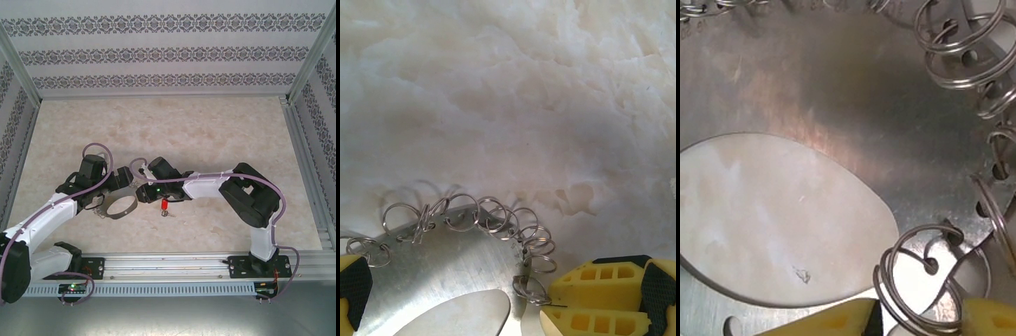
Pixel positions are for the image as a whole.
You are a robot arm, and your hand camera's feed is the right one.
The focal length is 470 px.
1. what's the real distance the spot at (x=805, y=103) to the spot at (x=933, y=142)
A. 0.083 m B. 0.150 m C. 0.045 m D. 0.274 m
C. 0.045 m
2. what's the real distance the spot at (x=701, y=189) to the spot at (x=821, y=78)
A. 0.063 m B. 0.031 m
A. 0.063 m
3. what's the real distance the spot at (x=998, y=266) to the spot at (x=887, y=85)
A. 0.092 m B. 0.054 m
B. 0.054 m
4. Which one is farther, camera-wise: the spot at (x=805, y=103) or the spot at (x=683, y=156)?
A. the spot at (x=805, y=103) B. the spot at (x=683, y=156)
B. the spot at (x=683, y=156)
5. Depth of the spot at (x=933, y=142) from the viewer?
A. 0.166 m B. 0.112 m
B. 0.112 m
